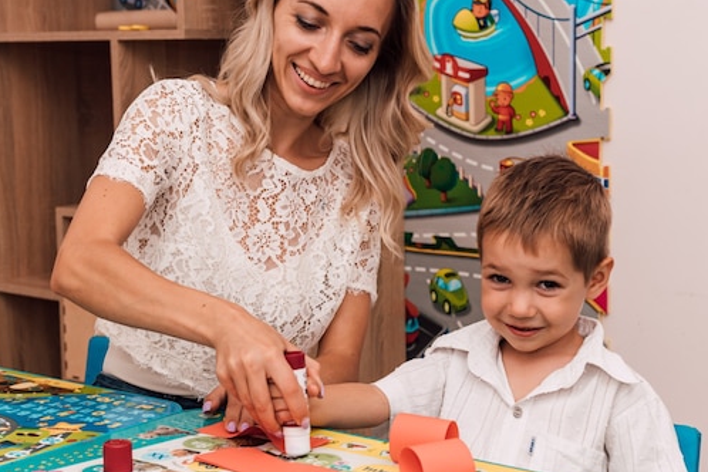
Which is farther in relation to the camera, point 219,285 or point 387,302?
point 387,302

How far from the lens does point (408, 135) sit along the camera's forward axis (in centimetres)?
203

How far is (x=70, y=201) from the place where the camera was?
3409 mm

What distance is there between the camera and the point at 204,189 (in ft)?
5.89

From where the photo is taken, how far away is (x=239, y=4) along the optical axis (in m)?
2.77

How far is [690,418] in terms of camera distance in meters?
2.41

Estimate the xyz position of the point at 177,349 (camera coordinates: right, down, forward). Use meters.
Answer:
(-0.29, 0.19, 1.83)

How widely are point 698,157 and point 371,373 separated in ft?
2.96

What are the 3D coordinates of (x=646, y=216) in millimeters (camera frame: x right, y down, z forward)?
(643, -42, 2415)

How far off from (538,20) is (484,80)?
199mm

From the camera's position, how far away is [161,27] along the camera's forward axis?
2847 mm

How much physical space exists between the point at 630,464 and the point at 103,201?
32.3 inches

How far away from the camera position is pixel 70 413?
1446mm

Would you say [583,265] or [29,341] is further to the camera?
[29,341]

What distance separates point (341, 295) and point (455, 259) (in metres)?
0.87

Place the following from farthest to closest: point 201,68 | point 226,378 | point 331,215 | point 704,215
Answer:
point 201,68 → point 704,215 → point 331,215 → point 226,378

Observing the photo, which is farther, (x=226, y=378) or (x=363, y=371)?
(x=363, y=371)

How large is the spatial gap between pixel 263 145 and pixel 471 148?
3.06 feet

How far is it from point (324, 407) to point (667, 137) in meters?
1.26

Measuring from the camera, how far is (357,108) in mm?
1990

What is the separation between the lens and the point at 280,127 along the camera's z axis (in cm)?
194

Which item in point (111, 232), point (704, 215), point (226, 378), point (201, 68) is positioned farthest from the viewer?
point (201, 68)

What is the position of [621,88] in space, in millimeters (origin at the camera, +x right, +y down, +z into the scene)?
(591, -324, 2414)
